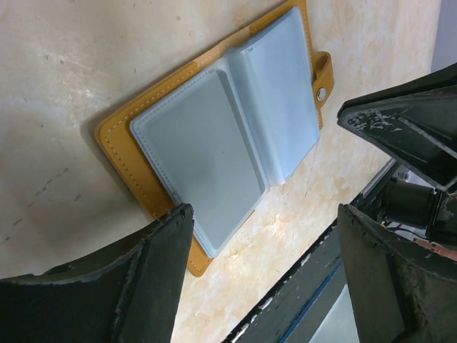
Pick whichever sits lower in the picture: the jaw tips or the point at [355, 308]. the point at [355, 308]
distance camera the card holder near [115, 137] approx. 12.1 centimeters
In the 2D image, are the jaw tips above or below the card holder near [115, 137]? below
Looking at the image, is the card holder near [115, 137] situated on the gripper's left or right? left
